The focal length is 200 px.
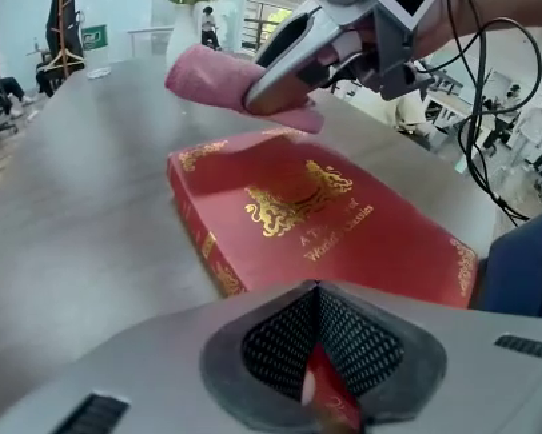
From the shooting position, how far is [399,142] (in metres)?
0.371

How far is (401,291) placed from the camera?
120mm

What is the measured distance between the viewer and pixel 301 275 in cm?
13.0

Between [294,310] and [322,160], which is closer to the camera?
[294,310]

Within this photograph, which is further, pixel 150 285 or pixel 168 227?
pixel 168 227

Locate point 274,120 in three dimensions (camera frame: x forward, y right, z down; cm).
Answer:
(17.8, 0.0, -9.0)

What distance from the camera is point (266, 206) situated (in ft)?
0.536

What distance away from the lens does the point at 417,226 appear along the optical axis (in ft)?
0.507

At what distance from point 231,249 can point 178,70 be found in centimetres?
13.7

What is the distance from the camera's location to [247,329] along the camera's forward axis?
75 mm

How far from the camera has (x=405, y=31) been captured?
74 millimetres

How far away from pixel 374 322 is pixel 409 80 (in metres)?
0.199

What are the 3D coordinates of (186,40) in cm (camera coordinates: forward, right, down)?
(42.0, -26.0, -45.5)

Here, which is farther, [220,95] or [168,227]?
[168,227]

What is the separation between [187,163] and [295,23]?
0.525 ft

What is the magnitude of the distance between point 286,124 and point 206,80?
0.083 metres

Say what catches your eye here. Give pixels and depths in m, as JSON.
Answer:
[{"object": "book", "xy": [311, 221], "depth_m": 0.158}]

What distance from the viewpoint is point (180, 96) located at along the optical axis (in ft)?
0.470
